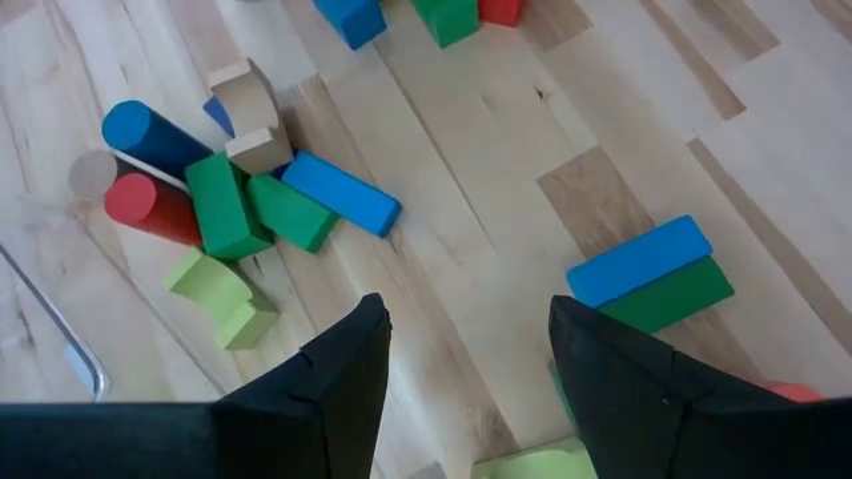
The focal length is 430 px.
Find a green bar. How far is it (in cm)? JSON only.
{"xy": [672, 296], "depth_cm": 23.3}
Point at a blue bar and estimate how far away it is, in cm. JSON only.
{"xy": [638, 260], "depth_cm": 23.8}
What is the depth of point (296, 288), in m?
0.275
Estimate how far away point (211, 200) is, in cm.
26.3
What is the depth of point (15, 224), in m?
0.310
